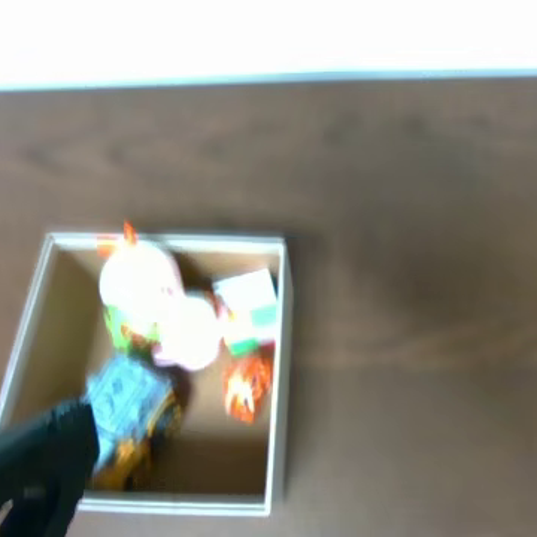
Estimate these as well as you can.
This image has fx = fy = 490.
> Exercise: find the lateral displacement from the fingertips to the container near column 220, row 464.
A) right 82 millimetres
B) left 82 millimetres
B
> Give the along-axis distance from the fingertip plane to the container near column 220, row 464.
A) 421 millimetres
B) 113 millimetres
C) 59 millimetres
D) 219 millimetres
D
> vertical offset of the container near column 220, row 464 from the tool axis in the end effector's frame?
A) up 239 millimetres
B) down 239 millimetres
B
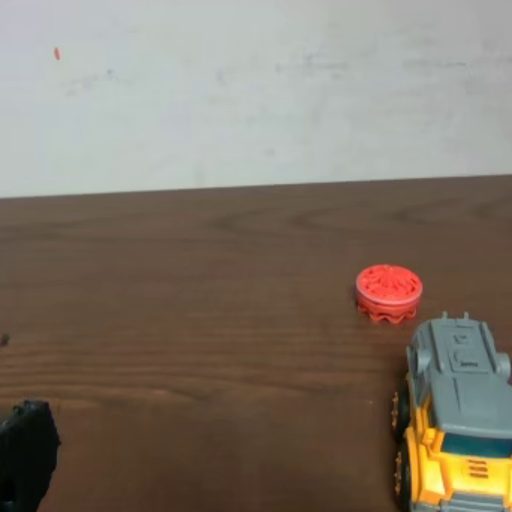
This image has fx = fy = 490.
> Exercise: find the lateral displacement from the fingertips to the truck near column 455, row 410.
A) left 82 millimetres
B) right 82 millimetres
B
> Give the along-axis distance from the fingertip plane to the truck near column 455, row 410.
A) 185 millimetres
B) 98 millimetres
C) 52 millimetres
B
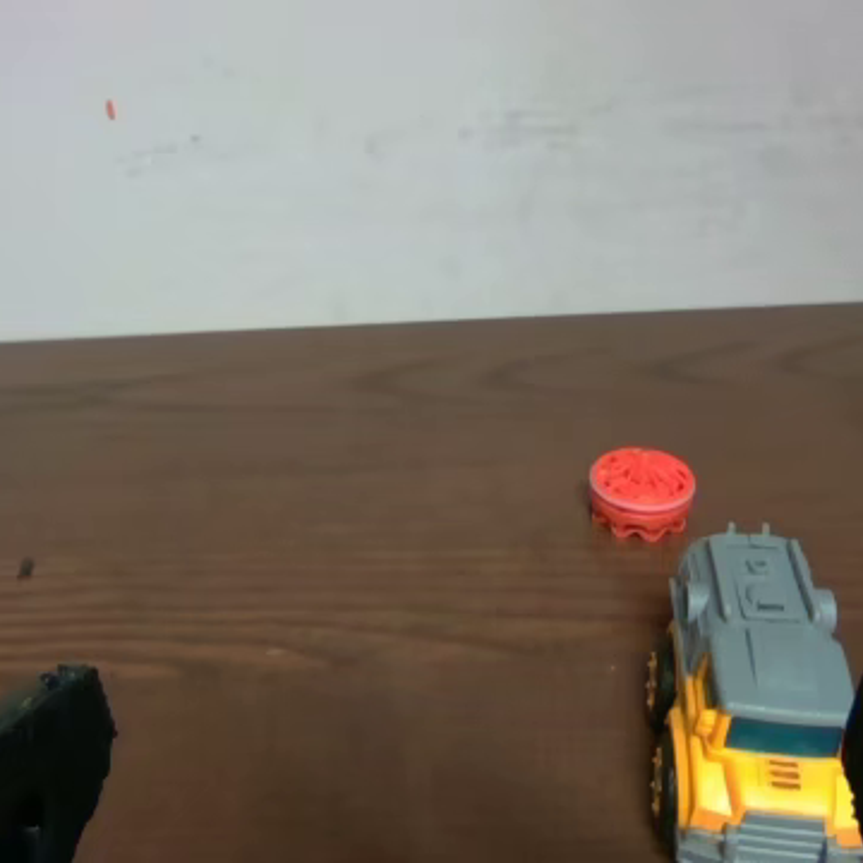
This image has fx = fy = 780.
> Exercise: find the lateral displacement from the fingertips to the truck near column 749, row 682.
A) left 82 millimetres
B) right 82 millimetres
B
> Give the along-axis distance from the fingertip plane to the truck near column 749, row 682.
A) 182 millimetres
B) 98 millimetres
B
